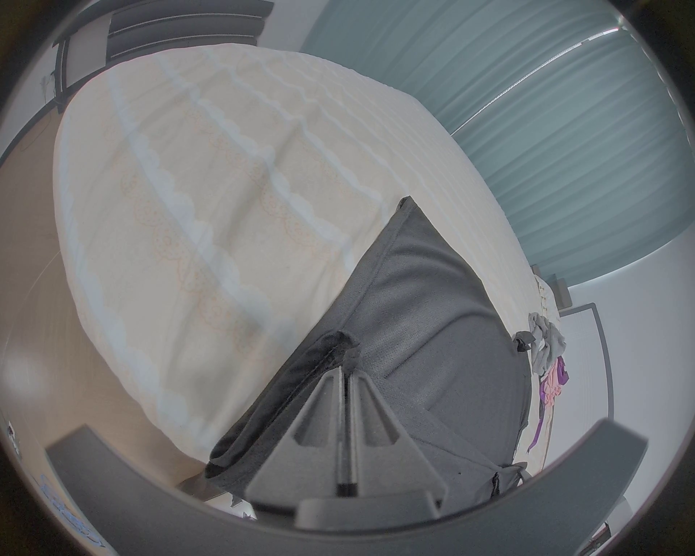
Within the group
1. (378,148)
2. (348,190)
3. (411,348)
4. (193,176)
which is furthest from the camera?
(378,148)

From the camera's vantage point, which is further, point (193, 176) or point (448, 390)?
point (448, 390)

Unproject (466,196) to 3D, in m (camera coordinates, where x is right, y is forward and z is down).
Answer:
(0.331, 0.441, -0.225)

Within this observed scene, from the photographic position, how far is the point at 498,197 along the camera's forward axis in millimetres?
1137

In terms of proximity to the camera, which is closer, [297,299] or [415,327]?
[297,299]

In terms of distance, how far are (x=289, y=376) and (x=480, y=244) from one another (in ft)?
1.480

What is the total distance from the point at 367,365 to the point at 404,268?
0.318ft

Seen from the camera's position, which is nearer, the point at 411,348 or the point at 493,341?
the point at 411,348

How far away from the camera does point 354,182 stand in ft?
0.618

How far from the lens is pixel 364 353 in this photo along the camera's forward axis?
0.425ft

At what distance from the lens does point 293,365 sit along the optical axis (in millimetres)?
102

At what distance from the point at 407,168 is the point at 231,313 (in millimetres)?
319

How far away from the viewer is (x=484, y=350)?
229mm

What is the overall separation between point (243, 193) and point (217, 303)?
3.10 inches

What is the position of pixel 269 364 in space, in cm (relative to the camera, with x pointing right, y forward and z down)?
(-4.5, 9.9, 5.0)

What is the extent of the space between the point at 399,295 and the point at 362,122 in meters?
0.295

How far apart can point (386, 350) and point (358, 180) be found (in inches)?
6.81

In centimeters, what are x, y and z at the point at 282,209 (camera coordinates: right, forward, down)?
(-4.8, 13.3, -5.2)

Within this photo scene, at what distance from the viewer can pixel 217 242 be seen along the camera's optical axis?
0.100 meters

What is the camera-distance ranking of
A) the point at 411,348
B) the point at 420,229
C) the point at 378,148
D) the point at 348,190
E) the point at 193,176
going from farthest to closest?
the point at 378,148, the point at 420,229, the point at 348,190, the point at 411,348, the point at 193,176

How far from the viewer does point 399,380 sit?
0.139m

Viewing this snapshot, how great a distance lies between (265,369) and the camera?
0.097 m

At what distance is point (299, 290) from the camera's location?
0.123m
